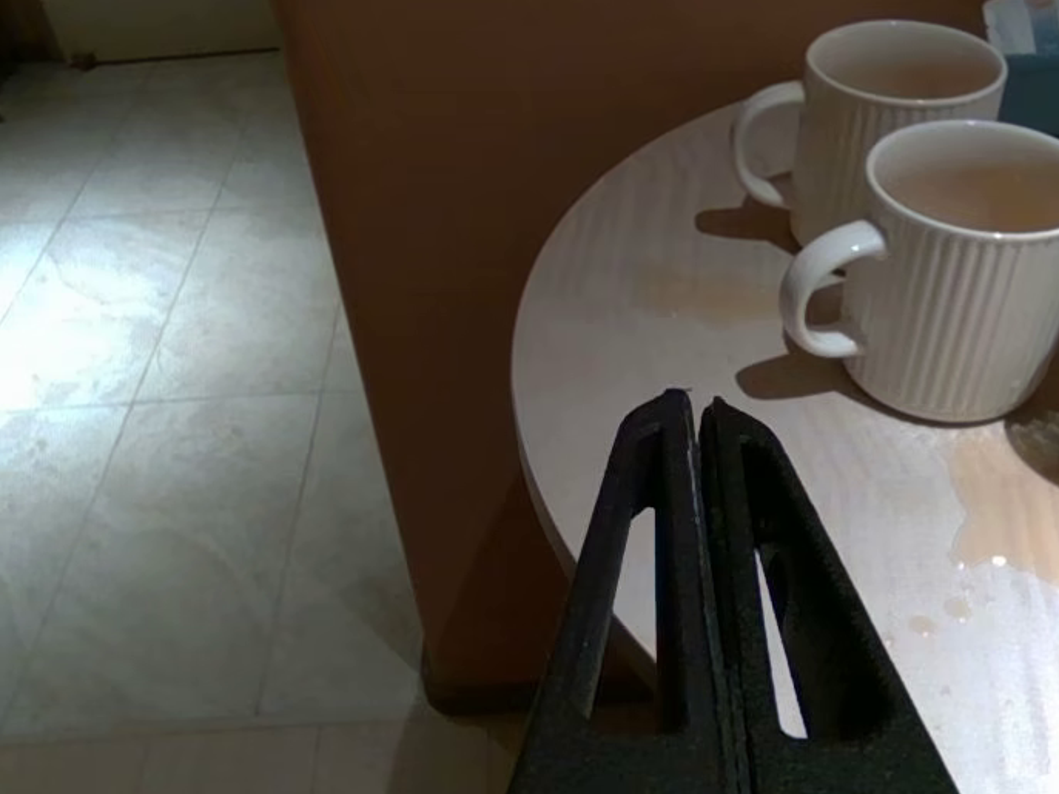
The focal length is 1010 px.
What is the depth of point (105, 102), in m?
2.431
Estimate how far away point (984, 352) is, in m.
0.405
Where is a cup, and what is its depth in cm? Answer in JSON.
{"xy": [964, 252], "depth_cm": 37.6}
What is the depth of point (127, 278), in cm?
185.0
